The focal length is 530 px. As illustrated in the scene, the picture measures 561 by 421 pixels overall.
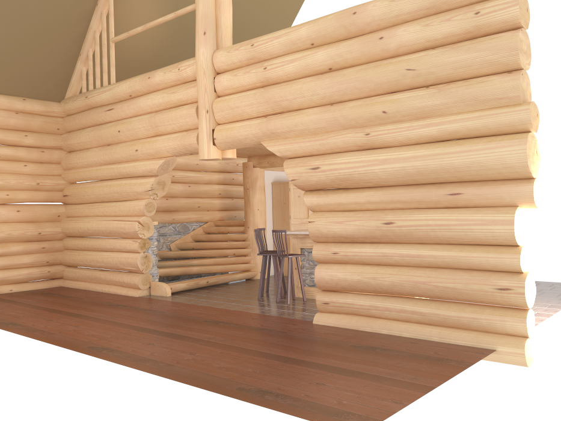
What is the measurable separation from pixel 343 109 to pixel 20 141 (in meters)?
8.06

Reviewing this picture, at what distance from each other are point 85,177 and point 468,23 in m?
8.95

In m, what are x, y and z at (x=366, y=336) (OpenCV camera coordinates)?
(1.11, 1.63, 6.88)

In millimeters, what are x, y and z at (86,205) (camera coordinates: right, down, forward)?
(-4482, -111, 12253)

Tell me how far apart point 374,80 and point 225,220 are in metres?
7.90

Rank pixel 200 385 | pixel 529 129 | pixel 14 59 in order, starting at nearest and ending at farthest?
pixel 200 385 → pixel 529 129 → pixel 14 59

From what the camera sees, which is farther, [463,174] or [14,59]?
[14,59]

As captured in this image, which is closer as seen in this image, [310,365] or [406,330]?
[310,365]

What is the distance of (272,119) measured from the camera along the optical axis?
8401 millimetres

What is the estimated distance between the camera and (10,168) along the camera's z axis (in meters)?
11.8

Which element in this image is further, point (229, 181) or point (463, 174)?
point (229, 181)

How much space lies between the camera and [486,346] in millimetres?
6170

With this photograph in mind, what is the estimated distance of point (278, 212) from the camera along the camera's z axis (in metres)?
13.8

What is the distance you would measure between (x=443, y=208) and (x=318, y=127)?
2.19 m

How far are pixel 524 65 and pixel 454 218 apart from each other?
1.91m

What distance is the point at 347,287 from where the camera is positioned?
7.52 metres

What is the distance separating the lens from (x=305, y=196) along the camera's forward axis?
807 cm

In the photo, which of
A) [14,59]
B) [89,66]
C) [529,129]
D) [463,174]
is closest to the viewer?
[529,129]

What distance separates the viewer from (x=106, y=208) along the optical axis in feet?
38.3

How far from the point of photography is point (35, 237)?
12.2 meters

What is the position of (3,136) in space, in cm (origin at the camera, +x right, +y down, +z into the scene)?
(-609, -162, 1166)

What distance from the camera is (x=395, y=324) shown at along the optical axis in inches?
275

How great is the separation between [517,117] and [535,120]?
23cm
